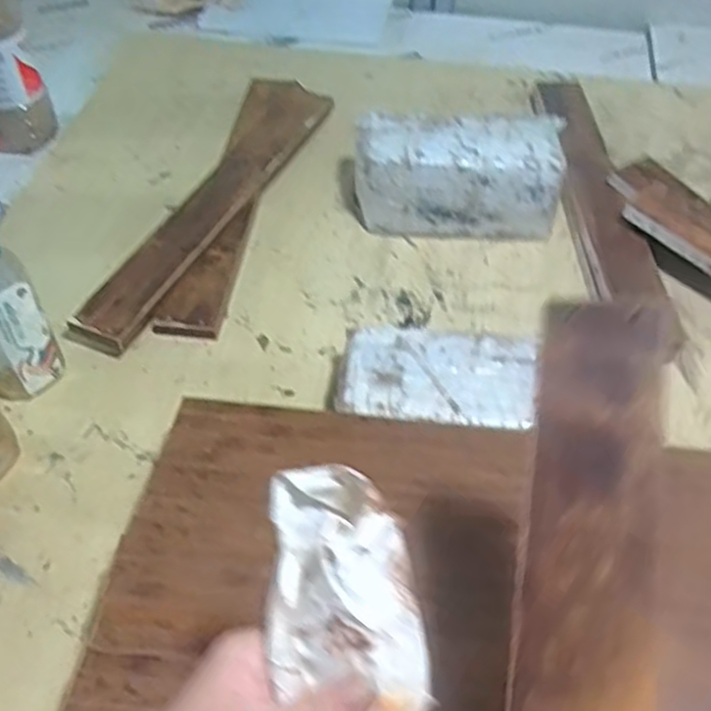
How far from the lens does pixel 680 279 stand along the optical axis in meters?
0.792

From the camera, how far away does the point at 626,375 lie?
0.363 metres

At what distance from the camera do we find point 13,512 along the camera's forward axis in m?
0.608

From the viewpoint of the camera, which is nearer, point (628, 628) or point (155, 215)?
point (628, 628)

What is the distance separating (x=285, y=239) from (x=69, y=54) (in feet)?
1.843

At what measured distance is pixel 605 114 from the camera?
1002 mm

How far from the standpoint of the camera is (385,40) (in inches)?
45.87

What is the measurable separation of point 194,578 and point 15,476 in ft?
0.721

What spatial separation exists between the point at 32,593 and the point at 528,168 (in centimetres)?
59.9

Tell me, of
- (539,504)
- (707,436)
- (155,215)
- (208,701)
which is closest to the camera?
(208,701)

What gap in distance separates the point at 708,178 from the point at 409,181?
0.409 metres

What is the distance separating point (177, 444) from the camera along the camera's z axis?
580mm

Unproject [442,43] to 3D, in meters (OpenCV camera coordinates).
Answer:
(0.134, -0.481, 1.162)

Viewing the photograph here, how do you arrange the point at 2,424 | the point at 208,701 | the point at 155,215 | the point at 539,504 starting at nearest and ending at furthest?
1. the point at 208,701
2. the point at 539,504
3. the point at 2,424
4. the point at 155,215

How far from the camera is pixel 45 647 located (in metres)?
0.538

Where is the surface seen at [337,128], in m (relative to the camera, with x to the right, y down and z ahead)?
(-0.023, -0.287, 0.956)

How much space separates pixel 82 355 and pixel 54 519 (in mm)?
165

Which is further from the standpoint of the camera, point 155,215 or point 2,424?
point 155,215

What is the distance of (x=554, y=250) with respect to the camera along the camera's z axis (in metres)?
0.840

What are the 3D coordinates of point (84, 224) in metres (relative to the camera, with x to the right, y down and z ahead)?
(-0.290, -0.140, 0.807)

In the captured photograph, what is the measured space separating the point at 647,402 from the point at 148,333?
50.5 centimetres

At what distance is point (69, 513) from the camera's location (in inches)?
24.10

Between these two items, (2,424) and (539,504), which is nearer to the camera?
(539,504)
